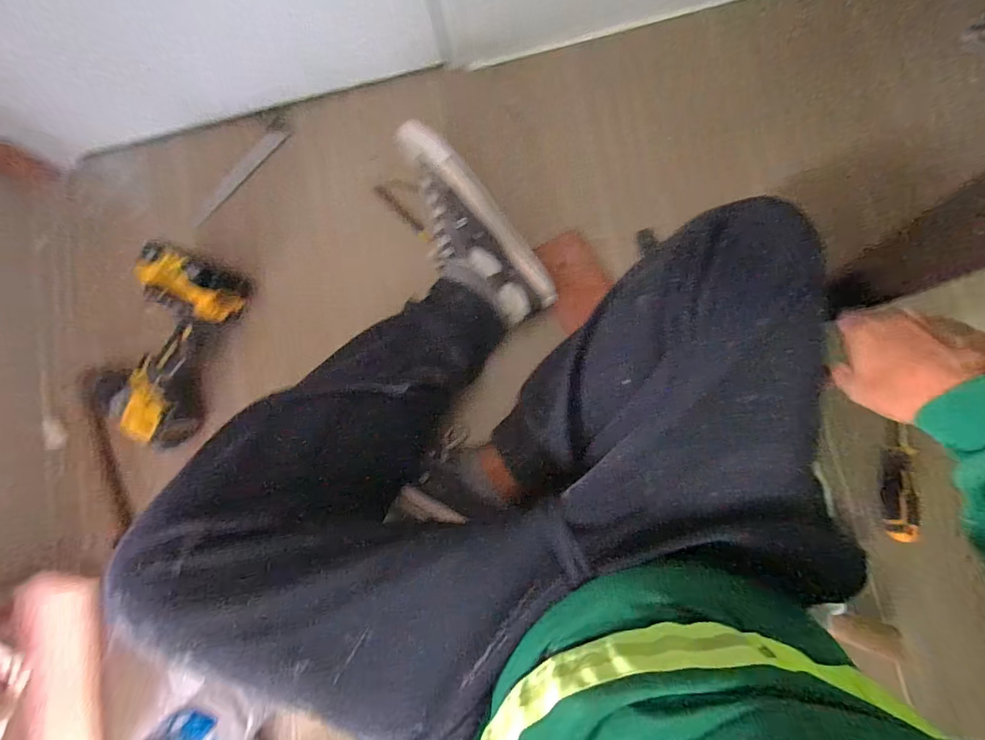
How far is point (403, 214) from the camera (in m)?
0.622
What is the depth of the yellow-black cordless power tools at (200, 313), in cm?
58.2
